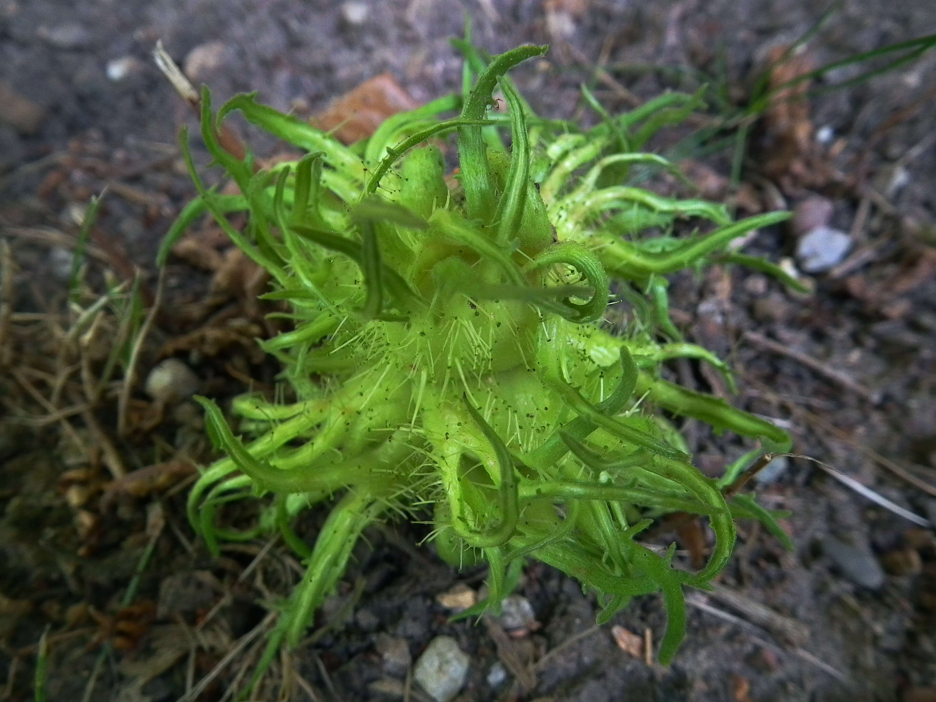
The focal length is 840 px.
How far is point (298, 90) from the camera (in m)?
0.106
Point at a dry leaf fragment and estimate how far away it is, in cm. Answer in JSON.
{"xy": [364, 108], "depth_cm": 9.6}
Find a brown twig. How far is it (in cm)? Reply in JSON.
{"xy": [763, 642], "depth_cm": 7.4}
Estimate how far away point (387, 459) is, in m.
0.065
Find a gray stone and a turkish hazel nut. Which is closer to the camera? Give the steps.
Gray stone: pixel (822, 249), depth ~ 9.6 cm
Turkish hazel nut: pixel (474, 347), depth ~ 6.1 cm
Depths: 6.1 < 9.6
Answer: turkish hazel nut
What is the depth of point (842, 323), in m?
0.093
